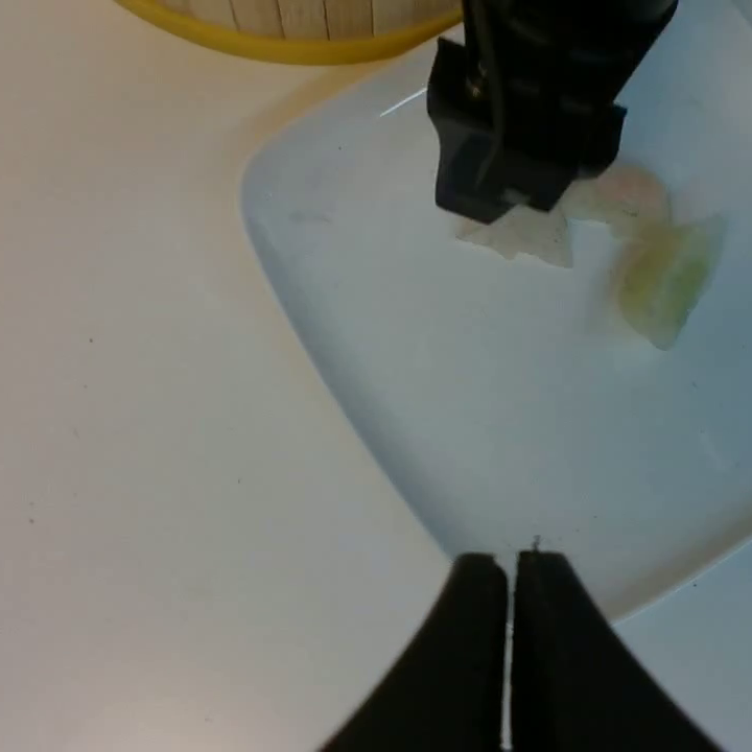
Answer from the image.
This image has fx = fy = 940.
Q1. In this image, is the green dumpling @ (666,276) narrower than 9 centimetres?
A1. Yes

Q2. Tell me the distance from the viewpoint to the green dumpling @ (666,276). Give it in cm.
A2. The depth is 37.6 centimetres.

